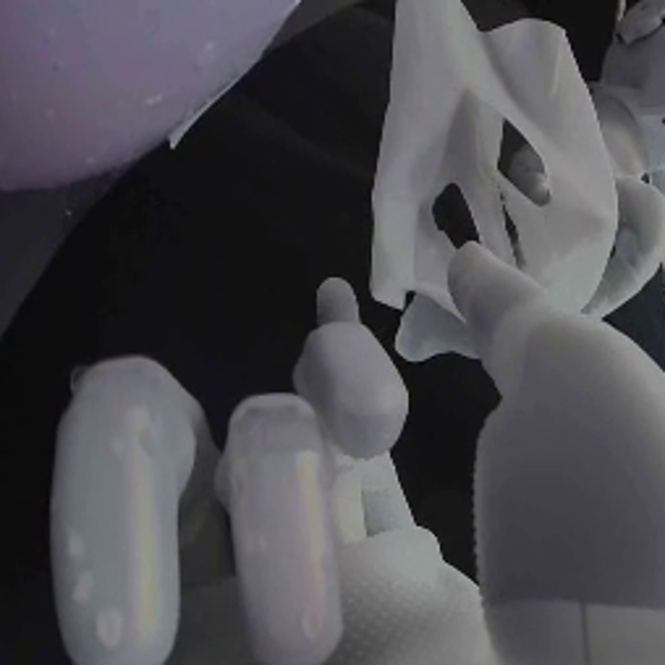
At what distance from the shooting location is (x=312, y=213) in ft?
2.33

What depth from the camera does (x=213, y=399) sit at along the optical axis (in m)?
0.55

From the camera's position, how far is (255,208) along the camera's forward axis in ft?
2.18

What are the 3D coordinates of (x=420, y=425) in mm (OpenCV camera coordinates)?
(163, 141, 640)

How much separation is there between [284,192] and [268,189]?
1.28 inches

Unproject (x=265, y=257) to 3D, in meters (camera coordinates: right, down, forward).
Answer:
(-0.123, -0.108, 0.646)

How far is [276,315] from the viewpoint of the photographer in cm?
62.3

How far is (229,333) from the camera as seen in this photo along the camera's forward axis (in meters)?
0.59

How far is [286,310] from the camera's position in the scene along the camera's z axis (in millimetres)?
635

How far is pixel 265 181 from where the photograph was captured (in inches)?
27.09

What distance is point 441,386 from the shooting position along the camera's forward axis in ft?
2.21

